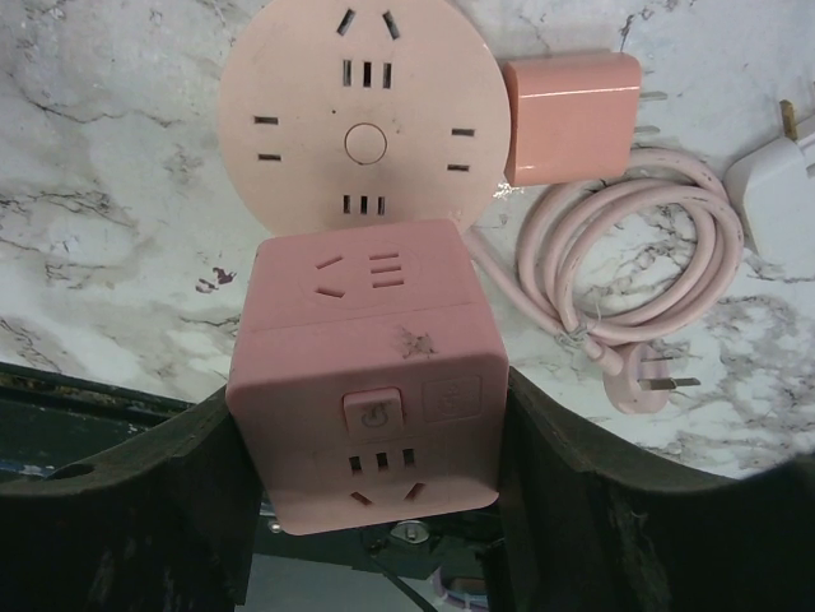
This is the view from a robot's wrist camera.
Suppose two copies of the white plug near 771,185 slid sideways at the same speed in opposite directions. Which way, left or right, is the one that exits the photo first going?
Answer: Right.
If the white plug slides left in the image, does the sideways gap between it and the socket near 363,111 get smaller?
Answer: Yes.
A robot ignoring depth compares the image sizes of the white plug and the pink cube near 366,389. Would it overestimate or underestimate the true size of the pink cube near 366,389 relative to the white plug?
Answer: Overestimate.
